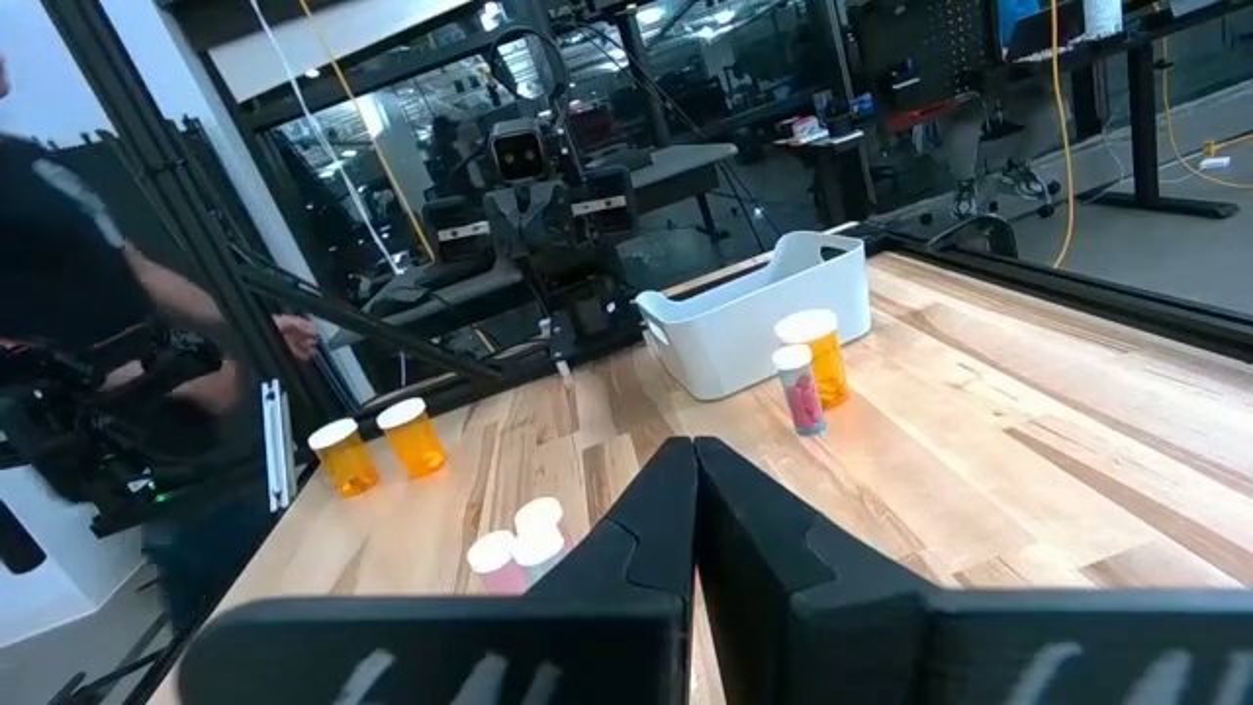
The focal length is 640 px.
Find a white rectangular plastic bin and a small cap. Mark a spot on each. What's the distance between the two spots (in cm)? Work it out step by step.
White rectangular plastic bin: at (711, 341), depth ≈ 52.3 cm
Small cap: at (811, 324), depth ≈ 48.2 cm
Offset in the image plane ≈ 7.2 cm
Depth offset = 52.3 − 48.2 = 4.1 cm
Total distance = √(offset in the image plane² + depth offset²) = √(7.2² + 4.1²) = 8.3 cm
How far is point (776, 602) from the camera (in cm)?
6.1
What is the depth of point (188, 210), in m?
0.64
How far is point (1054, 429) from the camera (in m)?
0.37
